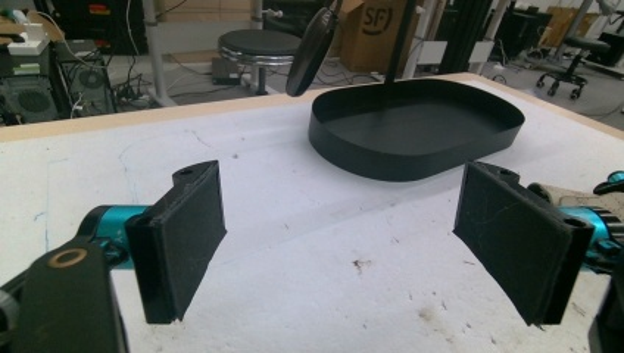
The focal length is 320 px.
For my depth test, please say which of point x=239, y=112 and point x=323, y=184 is the farther object. Tell me briefly. point x=239, y=112
Give me the depth of point x=383, y=111. Round it. Tell me briefly. It's 0.43 metres away.
Work out how far point x=512, y=94 is from the camera's viewpoint. Round it. Tell me briefly. It's 0.62 metres away.
Need depth of point x=230, y=83 from the camera. Round it. Tell me briefly. Close to 2.09 metres.
How far is point x=383, y=111 to point x=239, y=112? Round it. Tell me briefly. roughly 0.19 metres
Could you tell me how far apart point x=156, y=65 and point x=230, y=83 really are? Round it. Tell me briefly. approx 0.58 metres
Depth reading at point x=156, y=65? Round it. Tell me briefly. I'd say 1.56 metres.
